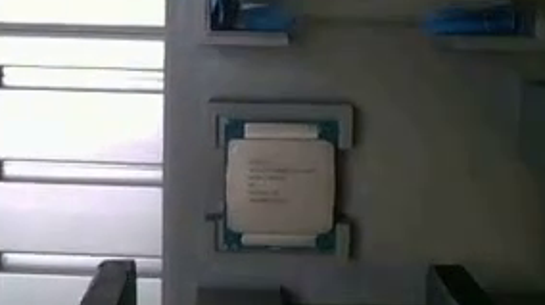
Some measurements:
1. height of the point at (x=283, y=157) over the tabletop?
roughly 0.8 inches
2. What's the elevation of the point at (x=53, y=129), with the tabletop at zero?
roughly 0.0 inches
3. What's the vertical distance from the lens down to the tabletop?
roughly 12.4 inches
